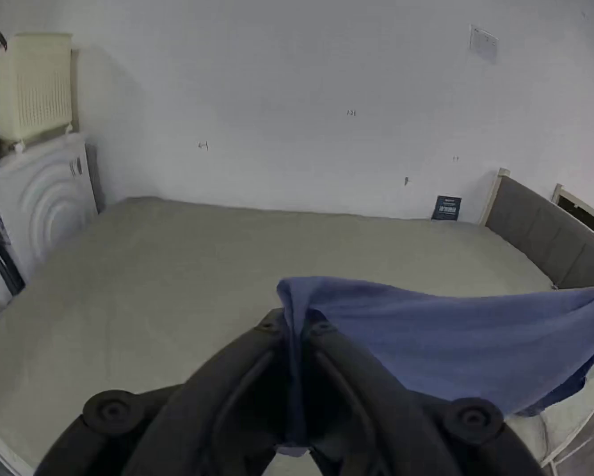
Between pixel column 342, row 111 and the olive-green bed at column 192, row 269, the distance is 0.846 m.
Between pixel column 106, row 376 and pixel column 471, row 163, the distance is 1.657 m.
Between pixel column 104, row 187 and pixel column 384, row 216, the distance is 1.500 m.
